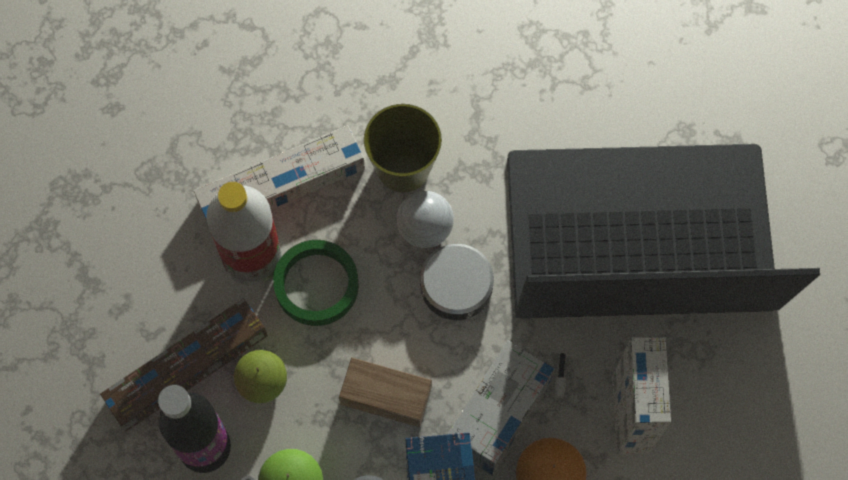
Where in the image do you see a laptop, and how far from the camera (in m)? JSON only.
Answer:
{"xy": [644, 232], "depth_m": 1.816}

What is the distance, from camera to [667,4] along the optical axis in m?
1.93

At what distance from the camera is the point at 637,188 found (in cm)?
183.5

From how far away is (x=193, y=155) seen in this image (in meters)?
1.86

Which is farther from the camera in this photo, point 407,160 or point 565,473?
point 407,160

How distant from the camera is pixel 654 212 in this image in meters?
1.82

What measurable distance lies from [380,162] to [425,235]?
0.13m

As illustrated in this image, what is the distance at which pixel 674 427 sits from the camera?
5.750 feet

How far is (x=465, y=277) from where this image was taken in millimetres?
1774

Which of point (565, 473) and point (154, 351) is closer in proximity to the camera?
point (565, 473)

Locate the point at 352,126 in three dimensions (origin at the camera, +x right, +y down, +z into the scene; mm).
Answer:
(-87, -138, 1873)

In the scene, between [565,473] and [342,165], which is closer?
[565,473]

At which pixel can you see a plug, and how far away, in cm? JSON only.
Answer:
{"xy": [560, 378], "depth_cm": 175.9}

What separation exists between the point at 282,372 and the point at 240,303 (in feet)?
0.32

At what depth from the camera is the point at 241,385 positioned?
1.72 meters

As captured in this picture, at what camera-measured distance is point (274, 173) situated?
181.2 cm

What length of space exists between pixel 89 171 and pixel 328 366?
37.9cm

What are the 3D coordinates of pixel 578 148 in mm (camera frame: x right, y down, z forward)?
(186, -110, 1853)

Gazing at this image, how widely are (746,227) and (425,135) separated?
1.292 feet
